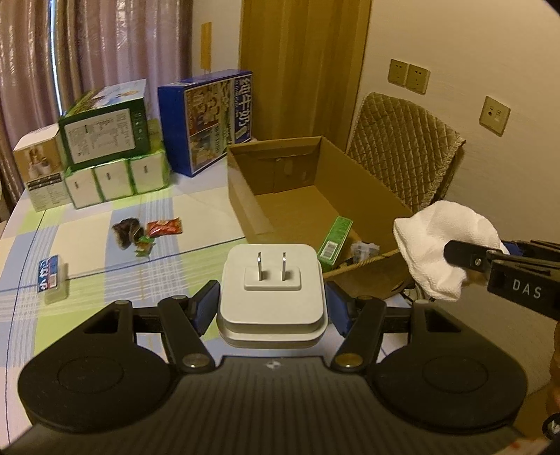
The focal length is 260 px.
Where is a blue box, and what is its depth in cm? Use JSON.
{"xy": [206, 122], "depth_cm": 59.2}
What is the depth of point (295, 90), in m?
0.819
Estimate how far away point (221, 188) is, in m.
0.597
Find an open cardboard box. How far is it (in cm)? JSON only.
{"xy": [363, 196], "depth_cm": 45.8}
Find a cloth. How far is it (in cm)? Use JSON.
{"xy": [441, 241], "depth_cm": 18.5}
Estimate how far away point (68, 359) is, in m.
0.047
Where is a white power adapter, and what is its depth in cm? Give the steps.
Position in the image: (272, 293)
Endpoints: (220, 295), (325, 296)
Span in the image = sqrt((325 - 220)^2 + (296 - 295)^2) = 105 px
True span: about 5.5 cm
Depth = focal length * true span / span in the image = 260 * 5.5 / 105 = 13.6 cm
